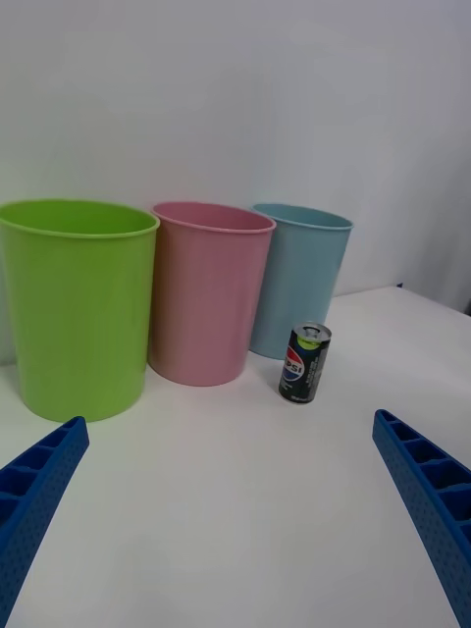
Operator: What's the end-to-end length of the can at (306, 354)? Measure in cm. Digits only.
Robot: 11.0
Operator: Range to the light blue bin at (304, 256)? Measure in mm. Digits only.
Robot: 558
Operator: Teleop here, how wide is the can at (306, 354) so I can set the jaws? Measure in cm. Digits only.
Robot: 4.9
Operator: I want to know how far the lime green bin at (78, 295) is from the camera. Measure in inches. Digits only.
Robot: 14.9
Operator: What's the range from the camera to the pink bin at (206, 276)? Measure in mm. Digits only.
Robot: 461
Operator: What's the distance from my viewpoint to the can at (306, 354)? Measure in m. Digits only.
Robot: 0.493
